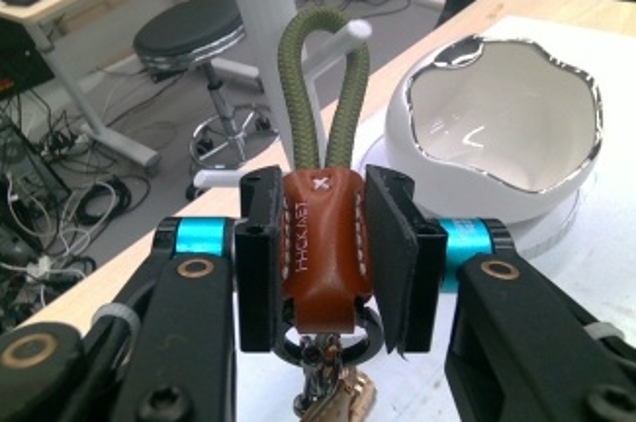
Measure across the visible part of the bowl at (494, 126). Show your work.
Real span: about 13.1 cm
Opposite edges: (386, 120), (602, 139)
Apparent span = sqrt((602 - 386)^2 + (139 - 120)^2) = 217 px
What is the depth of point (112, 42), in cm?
160.2
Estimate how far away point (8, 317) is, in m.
1.22
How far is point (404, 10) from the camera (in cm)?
200.7
